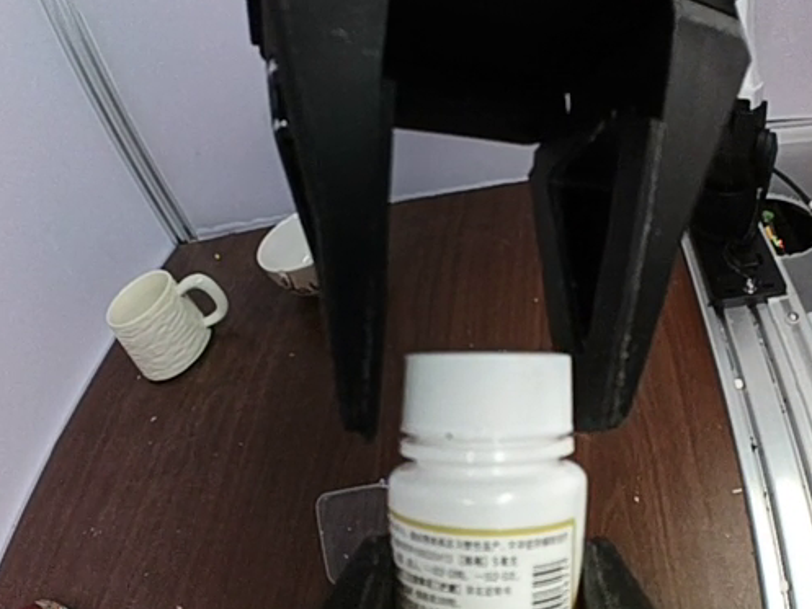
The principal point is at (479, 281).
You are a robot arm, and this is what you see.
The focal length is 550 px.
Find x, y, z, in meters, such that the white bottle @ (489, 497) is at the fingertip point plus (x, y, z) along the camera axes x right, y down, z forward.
(0.000, -0.023, -0.020)
